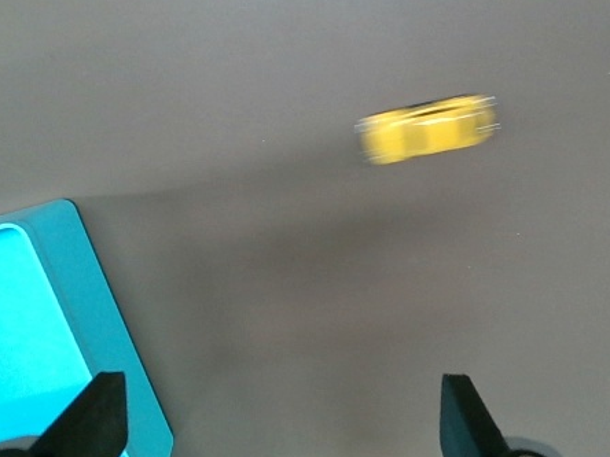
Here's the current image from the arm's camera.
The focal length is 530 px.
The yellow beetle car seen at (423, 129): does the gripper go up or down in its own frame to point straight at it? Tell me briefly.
Move up.
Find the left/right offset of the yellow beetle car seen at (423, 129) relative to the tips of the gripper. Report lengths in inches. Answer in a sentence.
Measured sideways from the fingers, the position of the yellow beetle car seen at (423, 129) is 4.2 inches right.
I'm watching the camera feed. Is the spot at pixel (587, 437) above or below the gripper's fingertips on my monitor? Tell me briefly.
The spot at pixel (587, 437) appears below the gripper's fingertips in the photo.
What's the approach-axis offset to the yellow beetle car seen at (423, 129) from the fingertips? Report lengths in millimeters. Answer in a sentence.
Measured along the approach axis, the fingertips are short of the yellow beetle car seen at (423, 129) by 342 millimeters.
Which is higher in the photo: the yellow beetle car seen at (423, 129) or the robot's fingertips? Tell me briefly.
The yellow beetle car seen at (423, 129) is higher in the photo.
